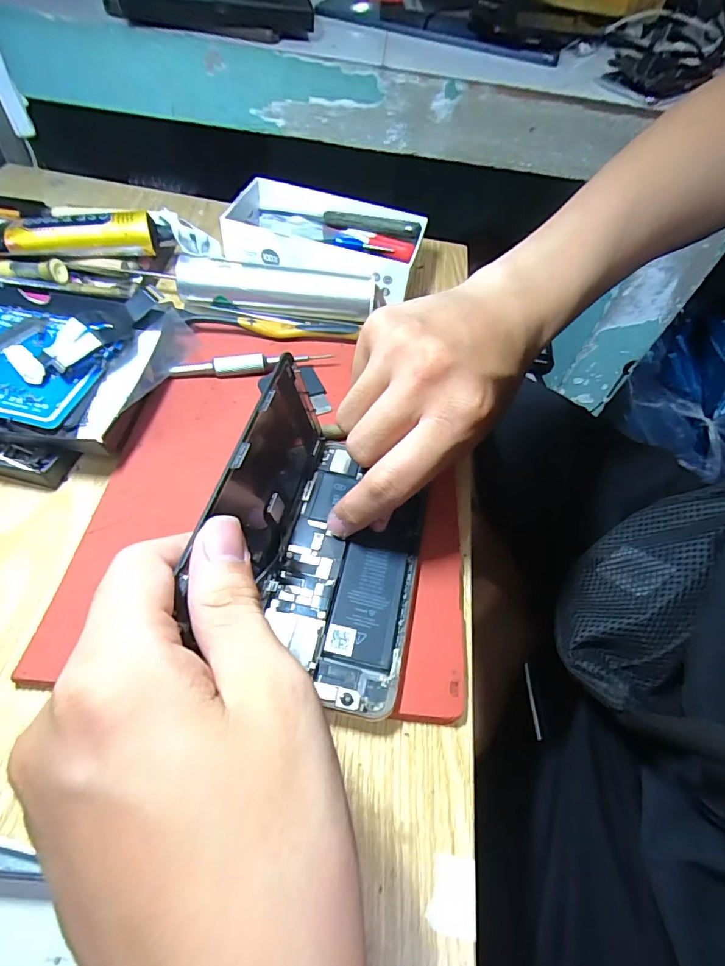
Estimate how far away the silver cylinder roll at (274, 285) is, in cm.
34.2
